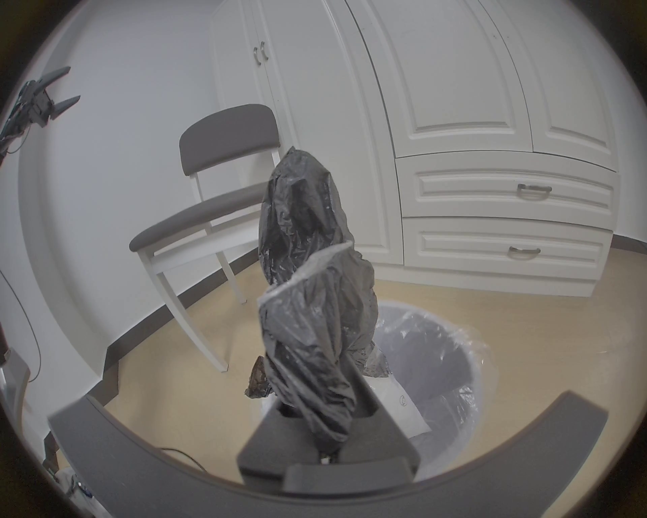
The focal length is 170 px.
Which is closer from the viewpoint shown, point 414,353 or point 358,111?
point 414,353

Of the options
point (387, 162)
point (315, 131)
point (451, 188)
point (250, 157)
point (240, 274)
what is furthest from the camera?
point (240, 274)

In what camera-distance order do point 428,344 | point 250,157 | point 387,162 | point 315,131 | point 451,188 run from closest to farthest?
point 428,344
point 451,188
point 387,162
point 315,131
point 250,157

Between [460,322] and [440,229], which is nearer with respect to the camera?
[460,322]

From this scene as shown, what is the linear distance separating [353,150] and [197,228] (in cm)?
49.3

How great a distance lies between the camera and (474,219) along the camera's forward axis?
400 mm

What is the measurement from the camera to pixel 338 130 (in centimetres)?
49.0

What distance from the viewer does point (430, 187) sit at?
1.421ft

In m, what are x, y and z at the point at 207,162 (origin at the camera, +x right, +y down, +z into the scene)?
(-0.428, -0.357, 0.520)

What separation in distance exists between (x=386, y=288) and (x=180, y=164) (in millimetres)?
1239

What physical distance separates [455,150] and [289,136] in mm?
564

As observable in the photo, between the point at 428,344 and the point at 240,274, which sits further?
the point at 240,274

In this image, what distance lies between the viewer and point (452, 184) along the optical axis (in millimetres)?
394

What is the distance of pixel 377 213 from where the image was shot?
0.565 meters

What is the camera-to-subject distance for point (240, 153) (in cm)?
53.7

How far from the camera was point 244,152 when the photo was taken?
1.769ft

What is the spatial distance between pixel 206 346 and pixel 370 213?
654 millimetres

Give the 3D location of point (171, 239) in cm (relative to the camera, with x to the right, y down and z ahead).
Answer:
(-29.0, -3.8, 26.7)

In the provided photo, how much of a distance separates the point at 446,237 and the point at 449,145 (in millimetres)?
269

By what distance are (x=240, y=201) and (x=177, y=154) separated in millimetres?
953

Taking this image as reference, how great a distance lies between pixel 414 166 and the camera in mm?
428

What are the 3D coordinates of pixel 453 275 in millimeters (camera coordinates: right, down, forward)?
(446, 53, 517)

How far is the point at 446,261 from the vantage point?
0.507 m
